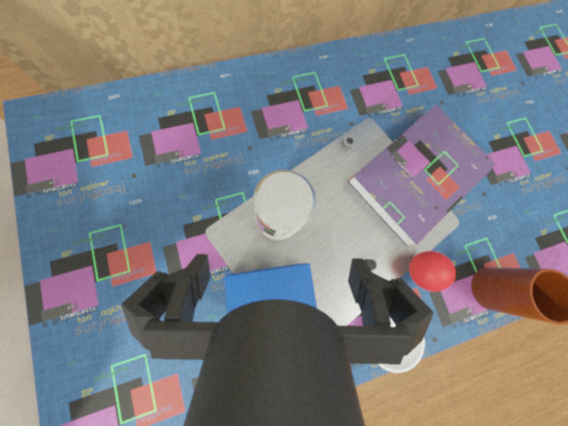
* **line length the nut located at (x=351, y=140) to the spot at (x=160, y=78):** 33.4 cm
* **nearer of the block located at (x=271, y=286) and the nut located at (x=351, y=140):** the block
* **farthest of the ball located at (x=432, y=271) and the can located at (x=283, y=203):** the ball
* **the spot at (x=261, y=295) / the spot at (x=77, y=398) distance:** 27.1 cm
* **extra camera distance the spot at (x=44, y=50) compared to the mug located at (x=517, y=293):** 11.4 cm
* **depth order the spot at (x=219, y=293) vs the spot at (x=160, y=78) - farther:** the spot at (x=160, y=78)
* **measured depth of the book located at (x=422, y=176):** 37.9 cm
